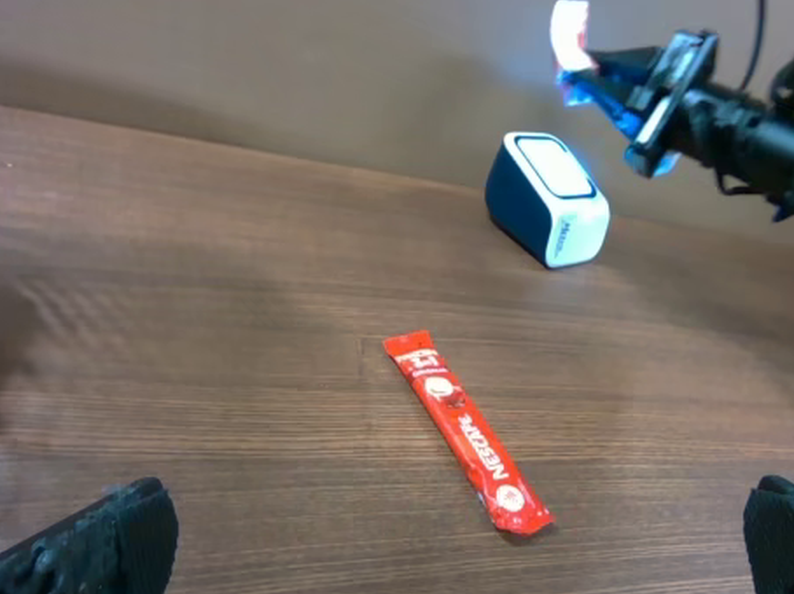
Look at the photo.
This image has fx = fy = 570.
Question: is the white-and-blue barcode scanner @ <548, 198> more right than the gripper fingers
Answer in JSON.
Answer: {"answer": true}

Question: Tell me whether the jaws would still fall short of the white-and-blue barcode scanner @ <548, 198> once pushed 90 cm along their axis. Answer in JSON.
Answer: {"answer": false}

